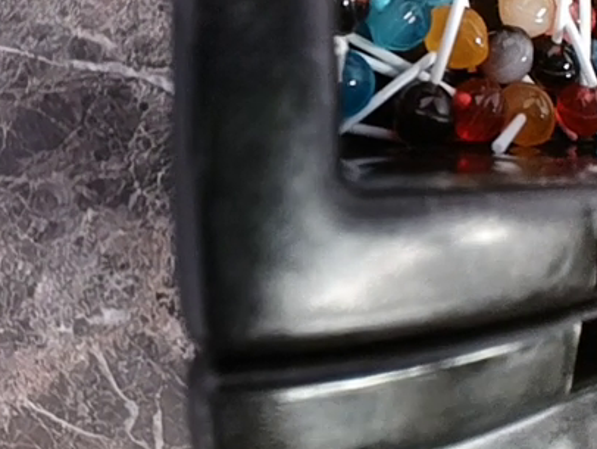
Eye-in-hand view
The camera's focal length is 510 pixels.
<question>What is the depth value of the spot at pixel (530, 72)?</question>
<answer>~11.8 centimetres.</answer>
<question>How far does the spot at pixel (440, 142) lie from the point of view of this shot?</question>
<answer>~11.6 centimetres.</answer>
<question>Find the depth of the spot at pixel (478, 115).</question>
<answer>~11.3 centimetres.</answer>
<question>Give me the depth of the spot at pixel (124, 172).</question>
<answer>~16.3 centimetres.</answer>
